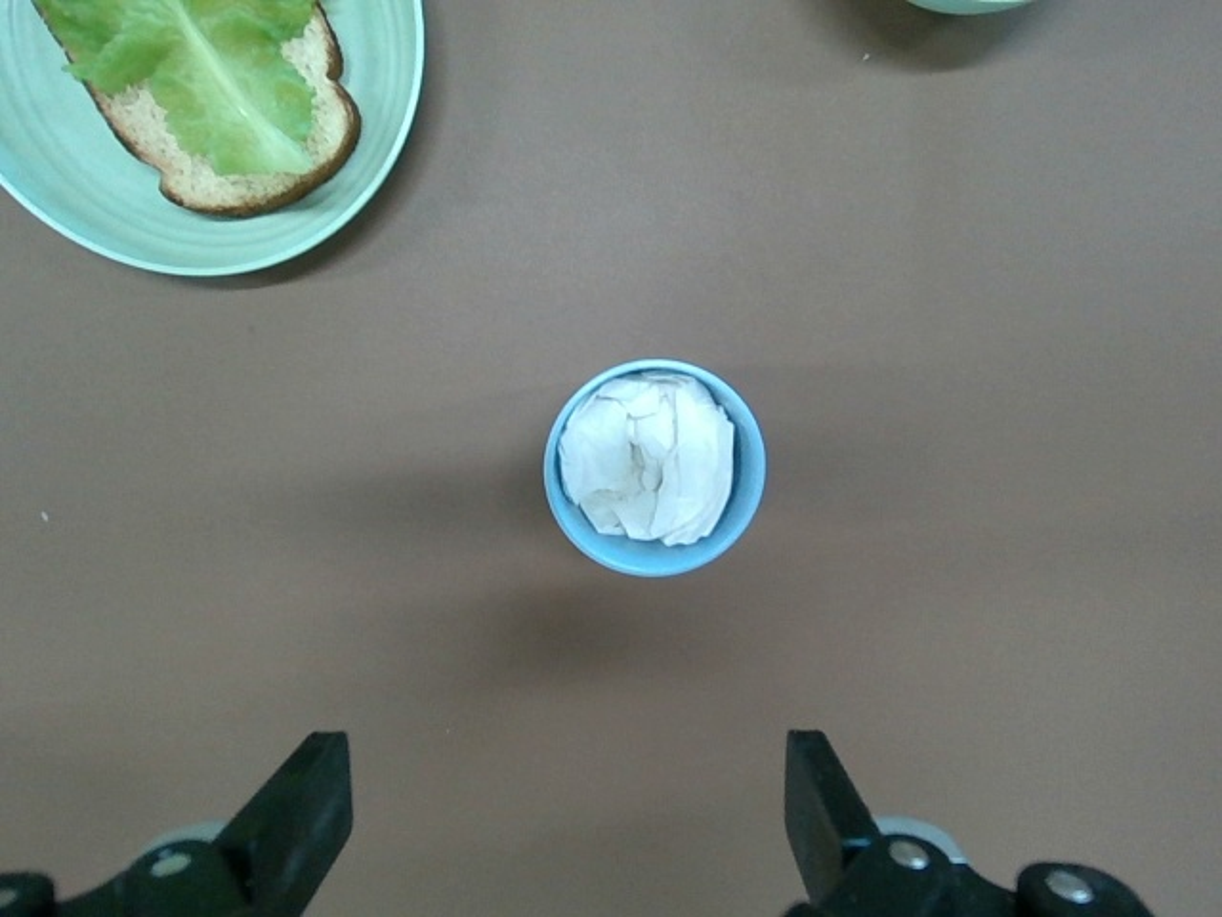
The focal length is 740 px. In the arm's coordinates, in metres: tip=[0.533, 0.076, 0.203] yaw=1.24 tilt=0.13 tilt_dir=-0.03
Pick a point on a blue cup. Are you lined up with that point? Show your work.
Blue cup: pixel (638, 558)
Spot straight below the gripper: (580, 504)
Offset right in the picture ≈ 0.024 m
Offset up in the picture ≈ 0.002 m
Picture right, in the arm's axes = (cos(yaw), sin(yaw)) = (cos(1.24), sin(1.24)) = (0.325, 0.946)
Picture up, in the arm's axes = (-sin(yaw), cos(yaw)) = (-0.946, 0.325)
Move = offset right * picture right + offset up * picture up = 0.024 * (0.325, 0.946) + 0.002 * (-0.946, 0.325) = (0.006, 0.023) m
New position = tip + move = (0.533, 0.076) + (0.006, 0.023) = (0.539, 0.099) m
Length of the move = sqrt(0.006^2 + 0.023^2) = 0.024 m
Lined up (within 0.02 m)? 0.024 >= 0.02, so no
